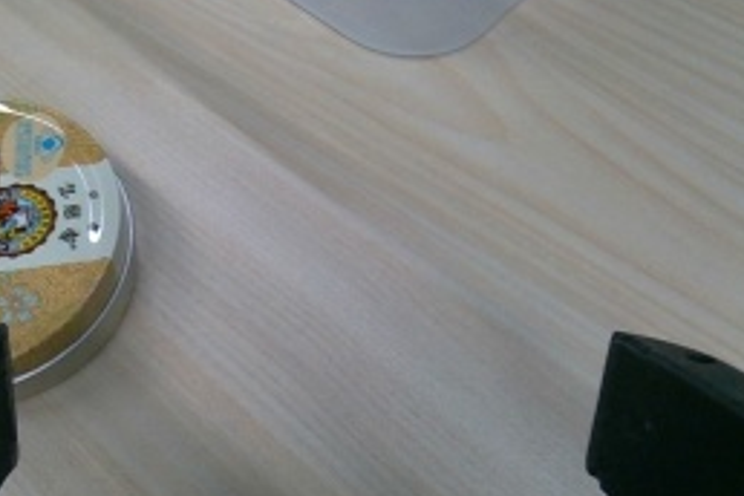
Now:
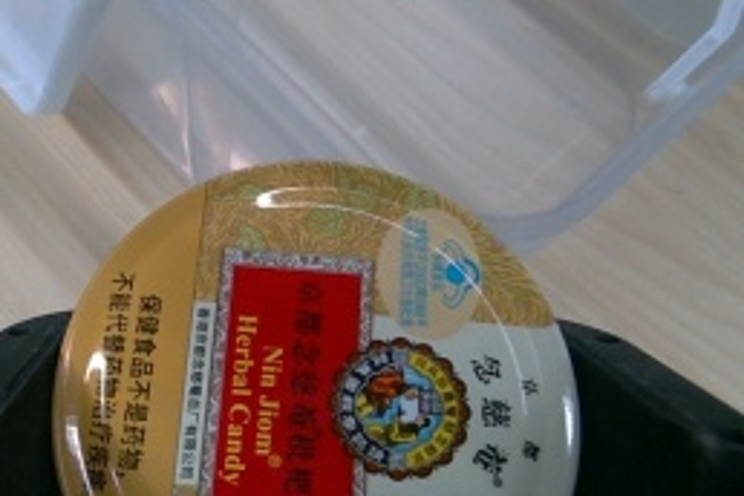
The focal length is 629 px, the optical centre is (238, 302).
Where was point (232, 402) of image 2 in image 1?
moved
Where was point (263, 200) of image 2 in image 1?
moved
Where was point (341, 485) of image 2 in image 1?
moved
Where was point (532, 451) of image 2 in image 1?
moved
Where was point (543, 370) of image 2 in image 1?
moved
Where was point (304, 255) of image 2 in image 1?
moved
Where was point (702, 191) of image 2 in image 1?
out of view
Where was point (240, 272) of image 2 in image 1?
moved
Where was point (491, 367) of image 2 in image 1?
moved
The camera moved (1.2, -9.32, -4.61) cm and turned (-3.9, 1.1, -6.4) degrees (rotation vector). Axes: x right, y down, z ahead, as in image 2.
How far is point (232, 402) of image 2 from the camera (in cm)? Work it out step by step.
Match in image 1: it moved, so can't triangulate
Estimated depth ≈ 7.0 cm
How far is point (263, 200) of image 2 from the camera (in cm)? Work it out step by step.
Match in image 1: it moved, so can't triangulate
Estimated depth ≈ 7.7 cm
